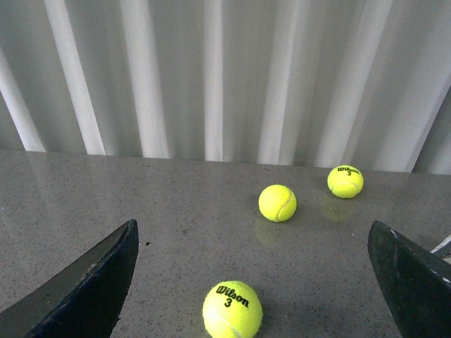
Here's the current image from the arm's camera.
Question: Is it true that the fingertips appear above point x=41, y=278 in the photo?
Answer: Yes.

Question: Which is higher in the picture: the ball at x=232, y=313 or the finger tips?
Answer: In the picture, the finger tips appear higher than the ball at x=232, y=313.

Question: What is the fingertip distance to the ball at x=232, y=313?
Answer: About 23.3 centimeters from the ball at x=232, y=313.

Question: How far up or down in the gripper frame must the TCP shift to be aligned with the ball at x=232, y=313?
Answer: Move 20.7 centimeters down.

